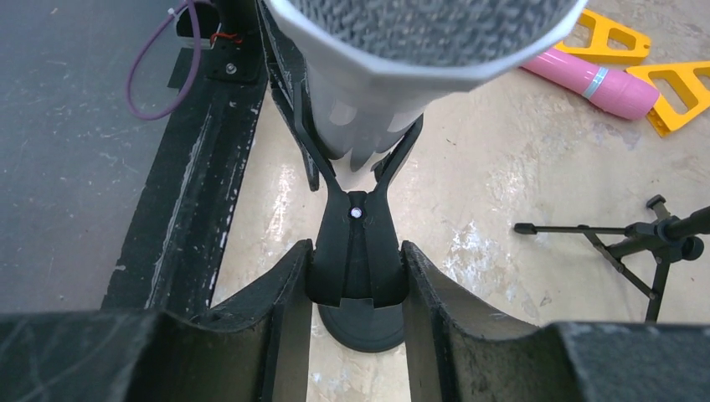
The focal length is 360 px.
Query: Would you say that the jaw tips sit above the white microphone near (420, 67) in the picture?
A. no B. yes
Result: A. no
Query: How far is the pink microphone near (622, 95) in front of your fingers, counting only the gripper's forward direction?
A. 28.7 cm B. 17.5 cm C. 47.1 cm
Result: A. 28.7 cm
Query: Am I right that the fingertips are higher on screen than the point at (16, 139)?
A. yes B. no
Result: B. no
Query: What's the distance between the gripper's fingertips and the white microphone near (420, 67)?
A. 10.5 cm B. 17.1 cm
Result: A. 10.5 cm
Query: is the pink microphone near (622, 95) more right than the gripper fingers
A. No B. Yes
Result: B. Yes
